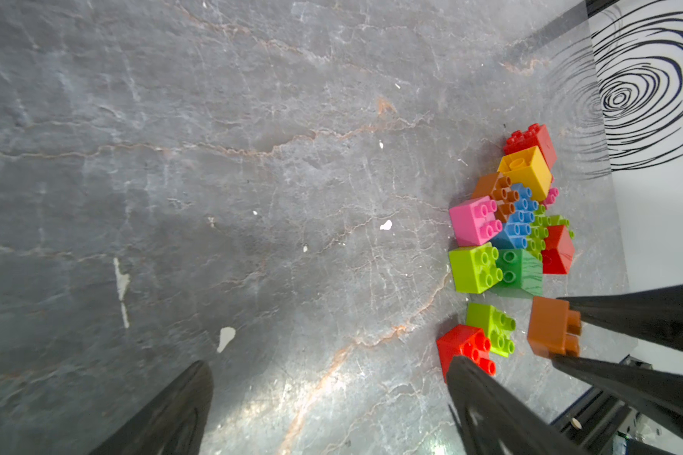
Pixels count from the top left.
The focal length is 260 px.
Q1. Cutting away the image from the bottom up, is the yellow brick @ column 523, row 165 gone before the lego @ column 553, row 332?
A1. No.

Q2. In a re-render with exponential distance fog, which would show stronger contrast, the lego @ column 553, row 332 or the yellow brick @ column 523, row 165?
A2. The lego.

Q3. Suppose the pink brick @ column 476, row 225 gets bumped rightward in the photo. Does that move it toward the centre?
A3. No.

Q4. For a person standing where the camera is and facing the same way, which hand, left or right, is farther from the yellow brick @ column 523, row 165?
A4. Left.

